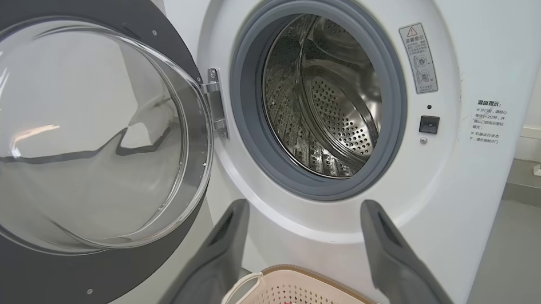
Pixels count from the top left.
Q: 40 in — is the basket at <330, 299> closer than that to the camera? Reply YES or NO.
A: YES.
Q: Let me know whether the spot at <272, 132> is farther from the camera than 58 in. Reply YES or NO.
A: NO.
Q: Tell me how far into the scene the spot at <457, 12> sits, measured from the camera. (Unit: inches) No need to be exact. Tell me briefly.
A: Depth: 12 in.
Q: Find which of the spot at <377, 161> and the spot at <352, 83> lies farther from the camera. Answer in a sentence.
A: The spot at <352, 83> is further away.
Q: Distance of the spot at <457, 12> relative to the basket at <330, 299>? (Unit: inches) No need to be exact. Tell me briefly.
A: Around 21 in, point to point.
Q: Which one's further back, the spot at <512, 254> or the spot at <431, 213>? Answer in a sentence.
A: The spot at <512, 254> is further.
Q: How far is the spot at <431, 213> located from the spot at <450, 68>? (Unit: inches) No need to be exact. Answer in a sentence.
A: I'd say 8 in.
